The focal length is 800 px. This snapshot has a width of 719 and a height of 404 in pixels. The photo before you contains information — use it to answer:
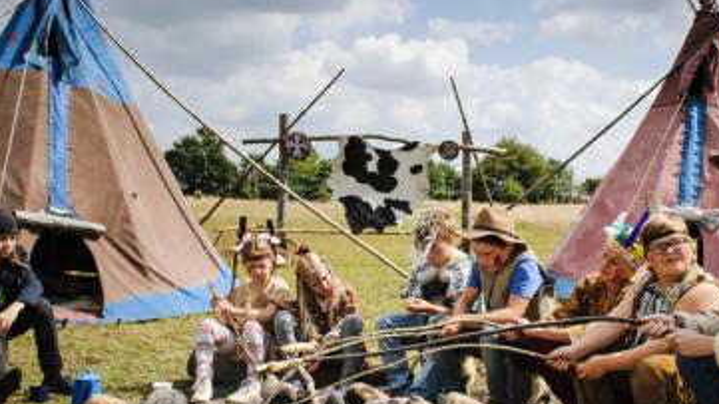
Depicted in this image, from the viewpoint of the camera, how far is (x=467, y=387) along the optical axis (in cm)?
446

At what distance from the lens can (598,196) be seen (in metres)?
7.97

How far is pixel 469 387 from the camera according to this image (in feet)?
14.8

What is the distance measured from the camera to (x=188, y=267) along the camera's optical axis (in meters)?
8.35

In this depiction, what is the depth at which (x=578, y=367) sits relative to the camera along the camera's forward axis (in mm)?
3427

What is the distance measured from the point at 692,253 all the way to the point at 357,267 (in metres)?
11.5

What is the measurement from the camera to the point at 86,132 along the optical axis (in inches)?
316

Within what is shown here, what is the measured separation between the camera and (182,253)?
8400 mm

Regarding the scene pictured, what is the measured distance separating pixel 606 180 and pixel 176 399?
18.3 feet

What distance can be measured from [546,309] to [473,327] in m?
0.46

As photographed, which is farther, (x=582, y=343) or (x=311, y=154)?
(x=311, y=154)

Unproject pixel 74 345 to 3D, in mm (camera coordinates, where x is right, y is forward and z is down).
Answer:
(-2288, 6534, 1159)

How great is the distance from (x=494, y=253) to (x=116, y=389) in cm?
268

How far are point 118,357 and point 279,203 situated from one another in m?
1.86

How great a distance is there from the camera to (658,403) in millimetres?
3212

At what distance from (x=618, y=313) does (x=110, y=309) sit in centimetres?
527

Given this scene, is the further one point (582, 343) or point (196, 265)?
point (196, 265)

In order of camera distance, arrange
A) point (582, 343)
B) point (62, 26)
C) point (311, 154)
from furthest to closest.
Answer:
point (62, 26), point (311, 154), point (582, 343)

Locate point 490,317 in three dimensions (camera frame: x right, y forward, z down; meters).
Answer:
(0.66, 3.96, 0.58)

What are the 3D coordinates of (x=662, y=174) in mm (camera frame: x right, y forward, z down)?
(2912, 7516, -267)

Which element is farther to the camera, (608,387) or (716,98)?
(716,98)

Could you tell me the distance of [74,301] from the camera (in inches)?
335

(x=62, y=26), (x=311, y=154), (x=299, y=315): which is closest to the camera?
(x=299, y=315)
